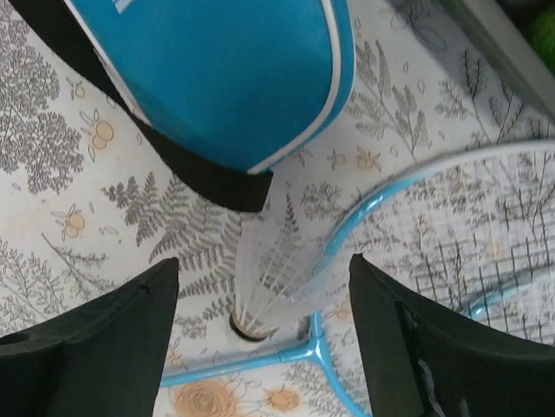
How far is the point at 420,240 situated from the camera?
23.7 cm

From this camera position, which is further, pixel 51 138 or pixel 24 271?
pixel 24 271

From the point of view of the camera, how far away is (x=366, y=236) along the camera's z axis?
0.237 metres

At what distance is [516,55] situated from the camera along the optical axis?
0.498 feet

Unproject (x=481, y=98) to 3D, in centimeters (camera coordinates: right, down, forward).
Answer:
(11.0, -5.9, 21.6)

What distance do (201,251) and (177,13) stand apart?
135 mm

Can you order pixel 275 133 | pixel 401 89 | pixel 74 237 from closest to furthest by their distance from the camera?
1. pixel 275 133
2. pixel 401 89
3. pixel 74 237

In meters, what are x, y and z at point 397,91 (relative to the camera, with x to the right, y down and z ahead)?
(0.065, -0.063, 0.215)

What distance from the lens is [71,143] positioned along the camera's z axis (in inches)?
8.87

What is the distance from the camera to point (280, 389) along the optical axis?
0.882 ft

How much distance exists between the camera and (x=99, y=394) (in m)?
0.078

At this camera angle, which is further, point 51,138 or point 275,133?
point 51,138

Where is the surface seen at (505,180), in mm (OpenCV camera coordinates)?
(130, -16, 226)

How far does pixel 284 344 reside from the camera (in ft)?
0.846

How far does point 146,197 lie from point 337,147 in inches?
4.55

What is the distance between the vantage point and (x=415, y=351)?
0.274ft

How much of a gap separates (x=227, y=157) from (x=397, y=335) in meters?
0.105

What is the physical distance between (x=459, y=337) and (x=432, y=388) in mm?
11

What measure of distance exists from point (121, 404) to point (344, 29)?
5.26 inches

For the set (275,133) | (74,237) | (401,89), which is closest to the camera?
(275,133)

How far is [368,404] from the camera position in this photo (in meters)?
0.270

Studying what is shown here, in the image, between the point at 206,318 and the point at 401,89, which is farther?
the point at 206,318

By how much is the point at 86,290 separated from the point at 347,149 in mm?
187
